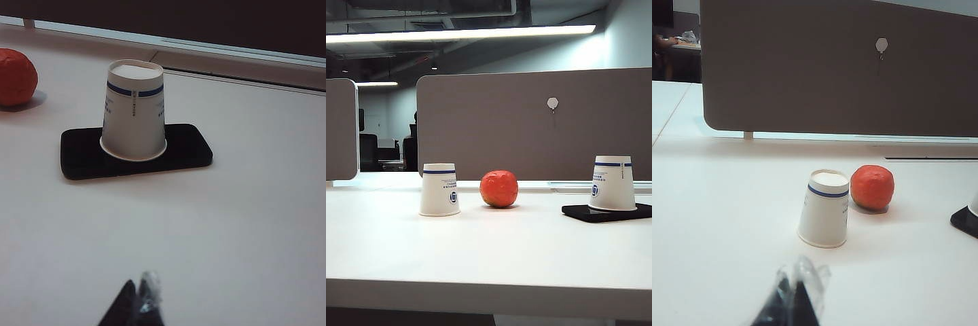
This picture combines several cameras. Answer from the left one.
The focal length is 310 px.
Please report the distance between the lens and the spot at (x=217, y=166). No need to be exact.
14 inches

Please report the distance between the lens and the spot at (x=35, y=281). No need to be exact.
9 inches

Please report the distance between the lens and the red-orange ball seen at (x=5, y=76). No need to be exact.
15 inches

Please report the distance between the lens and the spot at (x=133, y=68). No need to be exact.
12 inches

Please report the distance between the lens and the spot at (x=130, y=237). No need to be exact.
10 inches

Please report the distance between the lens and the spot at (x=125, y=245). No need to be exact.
10 inches

